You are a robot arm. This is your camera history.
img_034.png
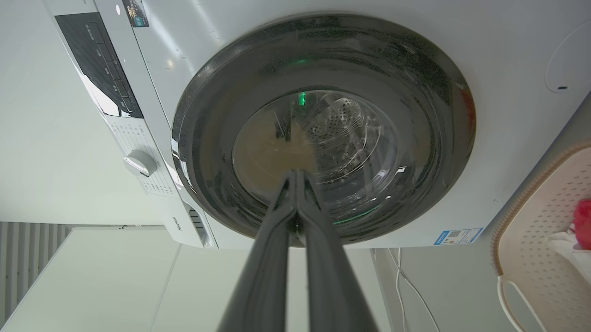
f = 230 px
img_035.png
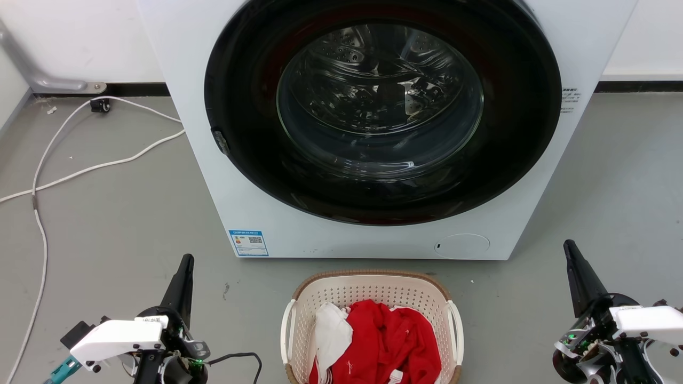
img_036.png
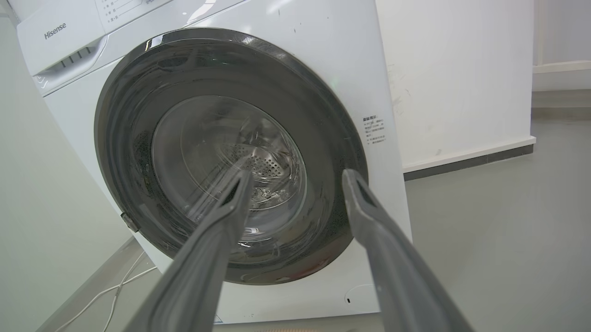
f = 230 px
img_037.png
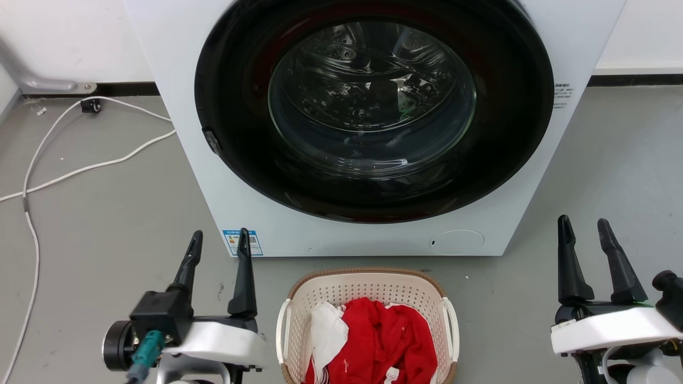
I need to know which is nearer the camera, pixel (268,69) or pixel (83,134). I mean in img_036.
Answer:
Closer: pixel (268,69)
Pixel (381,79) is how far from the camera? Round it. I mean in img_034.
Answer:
30 centimeters, roughly.
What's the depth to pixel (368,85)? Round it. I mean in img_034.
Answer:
Maybe 31 centimeters.
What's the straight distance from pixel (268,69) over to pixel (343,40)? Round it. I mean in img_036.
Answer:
About 11 centimeters apart.
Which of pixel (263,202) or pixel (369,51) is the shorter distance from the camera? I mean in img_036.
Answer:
Looks like pixel (369,51).
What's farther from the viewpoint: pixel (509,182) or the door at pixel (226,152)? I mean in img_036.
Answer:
Pixel (509,182) is further.
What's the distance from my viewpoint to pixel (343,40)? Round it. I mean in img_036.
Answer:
Close to 30 centimeters.
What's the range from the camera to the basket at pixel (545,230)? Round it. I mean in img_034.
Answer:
The basket at pixel (545,230) sits about 39 centimeters away.
